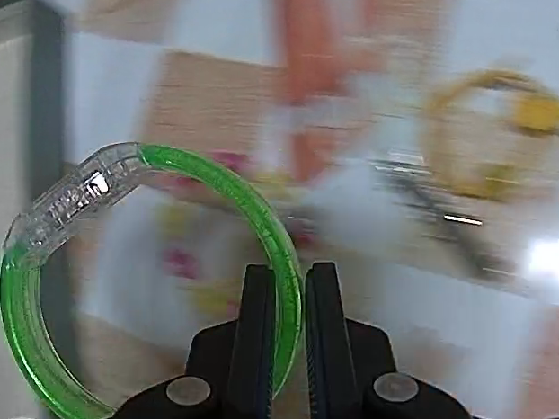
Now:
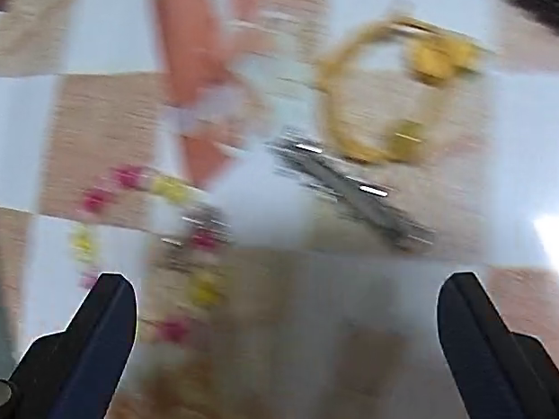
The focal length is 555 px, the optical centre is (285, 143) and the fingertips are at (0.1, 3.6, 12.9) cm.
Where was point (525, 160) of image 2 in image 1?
out of view
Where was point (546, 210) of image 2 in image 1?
out of view
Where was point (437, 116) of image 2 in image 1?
[528, 165]
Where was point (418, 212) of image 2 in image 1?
[498, 245]
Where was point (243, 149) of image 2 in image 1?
[349, 158]
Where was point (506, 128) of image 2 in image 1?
out of view
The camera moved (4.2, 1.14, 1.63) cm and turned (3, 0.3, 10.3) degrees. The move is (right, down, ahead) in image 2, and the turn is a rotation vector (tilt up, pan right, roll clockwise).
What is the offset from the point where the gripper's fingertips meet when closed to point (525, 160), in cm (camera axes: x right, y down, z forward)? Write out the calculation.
In image 1: out of view, so can't triangulate
Estimated depth ≈ 17.4 cm
Right of the camera ≈ 8.1 cm
Down from the camera ≈ 0.6 cm
Offset = (right, down, depth) - fingertips = (8.1, 0.6, 17.4) - (0.1, 3.6, 12.9) = (8.0, -3.0, 4.5) cm
Would closing now pinch that exact spot? no
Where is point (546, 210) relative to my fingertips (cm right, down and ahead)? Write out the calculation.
In image 1: out of view, so can't triangulate
Estimated depth ≈ 16.8 cm
Right of the camera ≈ 8.7 cm
Down from the camera ≈ 2.2 cm
Offset = (right, down, depth) - fingertips = (8.7, 2.2, 16.8) - (0.1, 3.6, 12.9) = (8.6, -1.4, 3.9) cm
Would closing now pinch that exact spot? no
